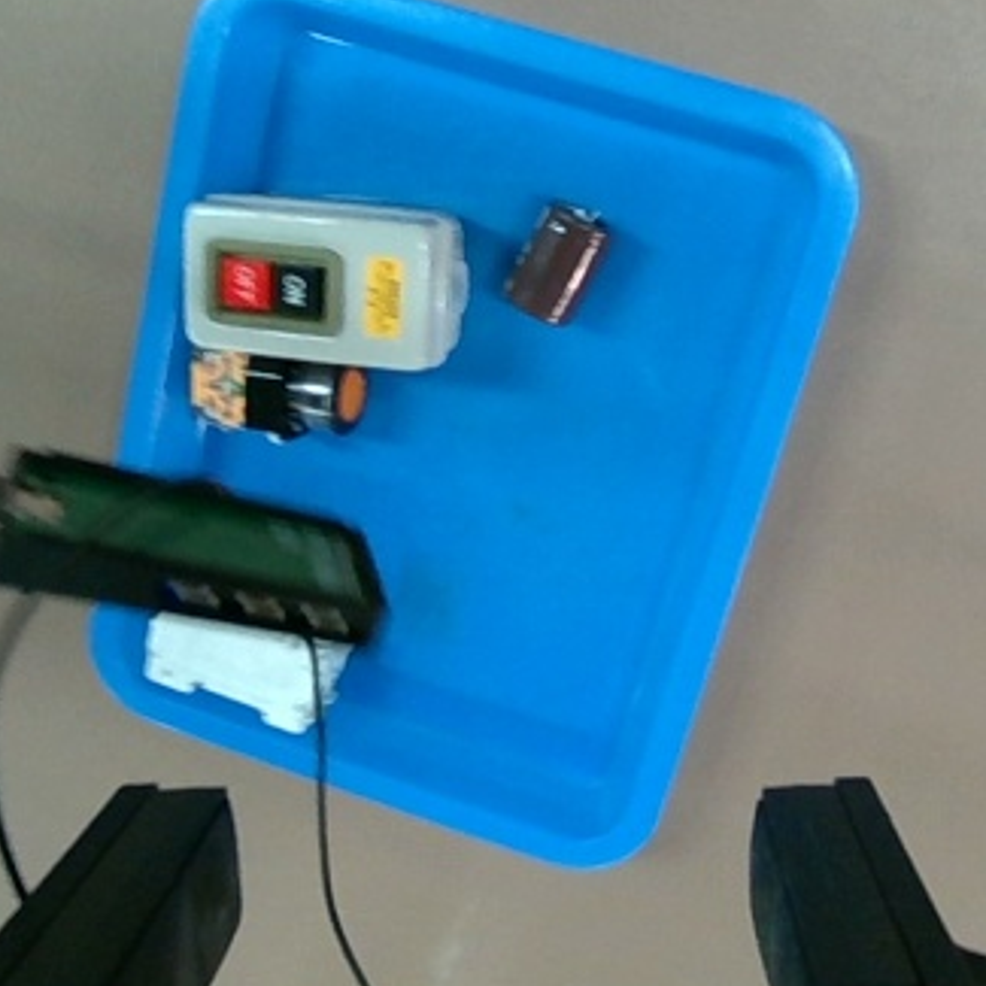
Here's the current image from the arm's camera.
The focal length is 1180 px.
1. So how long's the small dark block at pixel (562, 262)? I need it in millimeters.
~43 millimeters
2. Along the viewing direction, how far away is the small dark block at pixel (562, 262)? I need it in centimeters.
~45.0 centimeters
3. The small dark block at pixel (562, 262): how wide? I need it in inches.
~1.1 inches
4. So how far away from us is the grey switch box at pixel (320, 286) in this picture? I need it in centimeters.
~43.9 centimeters
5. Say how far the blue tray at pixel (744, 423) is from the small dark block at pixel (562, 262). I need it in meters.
~0.094 meters
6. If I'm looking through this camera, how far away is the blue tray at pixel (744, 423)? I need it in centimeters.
~45.5 centimeters
